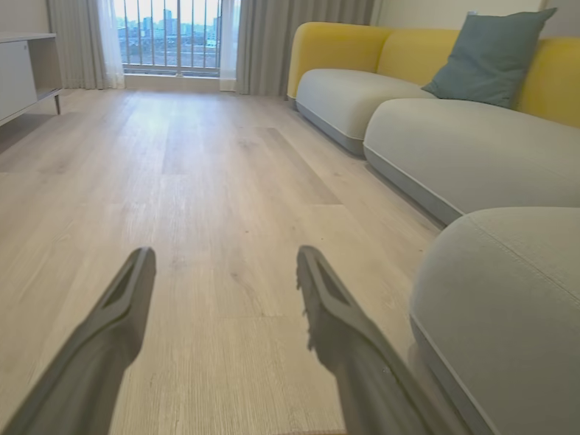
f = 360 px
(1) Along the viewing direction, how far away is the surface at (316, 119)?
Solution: 2.48 meters.
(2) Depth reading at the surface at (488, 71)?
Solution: 1.74 meters.
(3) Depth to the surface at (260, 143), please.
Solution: 2.12 meters.
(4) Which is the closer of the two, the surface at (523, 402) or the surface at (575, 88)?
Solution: The surface at (523, 402).
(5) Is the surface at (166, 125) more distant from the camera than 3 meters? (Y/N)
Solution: N.
